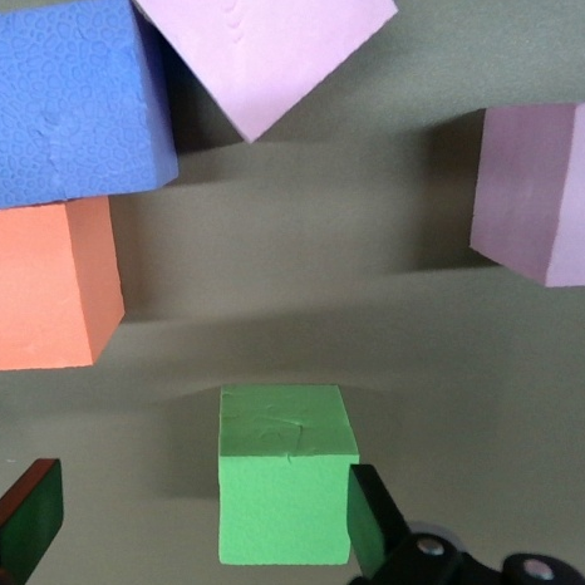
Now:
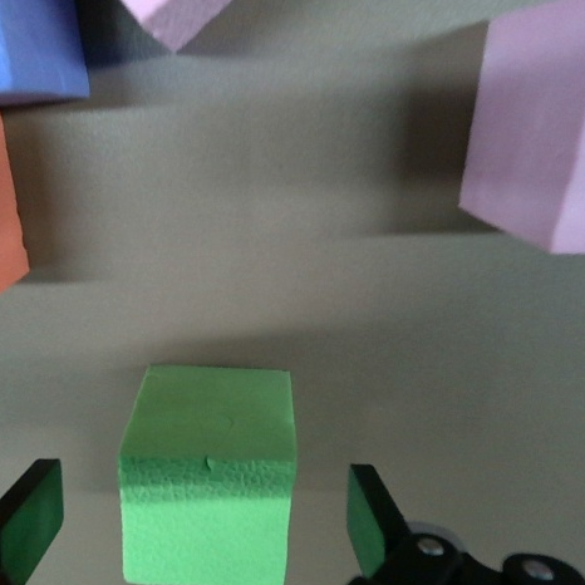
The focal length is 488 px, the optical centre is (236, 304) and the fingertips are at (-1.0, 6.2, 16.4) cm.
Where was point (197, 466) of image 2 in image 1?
[281, 462]
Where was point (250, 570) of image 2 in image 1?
[322, 547]
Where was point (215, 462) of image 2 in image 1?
[295, 459]
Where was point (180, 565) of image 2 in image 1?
[265, 546]
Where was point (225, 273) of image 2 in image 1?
[284, 307]
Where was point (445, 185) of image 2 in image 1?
[457, 231]
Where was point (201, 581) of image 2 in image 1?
[282, 559]
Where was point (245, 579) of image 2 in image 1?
[318, 555]
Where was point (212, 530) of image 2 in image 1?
[292, 515]
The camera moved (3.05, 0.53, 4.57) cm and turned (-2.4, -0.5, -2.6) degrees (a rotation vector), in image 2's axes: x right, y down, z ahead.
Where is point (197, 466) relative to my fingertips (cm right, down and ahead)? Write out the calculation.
Same point in image 1: (281, 462)
Lens distortion: small
Without the rotation = (281, 462) rotated by (2.4, 0.5, 2.6) degrees = (278, 442)
Disparity in x = 278 - 197 = 81 px
Pixels from centre = 278 - 236 = 42 px
Depth = (focal length · move right - pixels from centre · move ahead) / disparity = (488 · 3.05 - 42 · 4.57) / 81 = (1488.4 - 191.94) / 81 = 1296.46 / 81 = 16.0 cm
Right of the camera = (x - centre x) · depth / focal length = (197 - 236) · 16.0 / 488 = -1.3 cm
Down from the camera = (y - centre y) · depth / focal length = (466 - 304) · 16.0 / 488 = 5.3 cm
From the fingertips = (right, down, depth) - fingertips = (-1.3, 5.3, 16.0) - (-1.0, 6.2, 16.4) = (-0.3, -0.9, -0.4) cm
Between the fingers? yes
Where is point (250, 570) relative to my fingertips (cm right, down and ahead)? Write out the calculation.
Same point in image 1: (322, 547)
Lens distortion: small
Without the rotation = (322, 547) rotated by (2.4, 0.5, 2.6) degrees = (314, 526)
Disparity in x = 314 - 250 = 64 px
Pixels from centre = 314 - 236 = 78 px
Depth = (focal length · move right - pixels from centre · move ahead) / disparity = (488 · 3.05 - 78 · 4.57) / 64 = (1488.4 - 356.46) / 64 = 1131.94 / 64 = 17.7 cm
Right of the camera ≈ 0.5 cm
Down from the camera ≈ 9.8 cm
From the fingertips = (right, down, depth) - fingertips = (0.5, 9.8, 17.7) - (-1.0, 6.2, 16.4) = (1.5, 3.6, 1.3) cm
Between the fingers? no
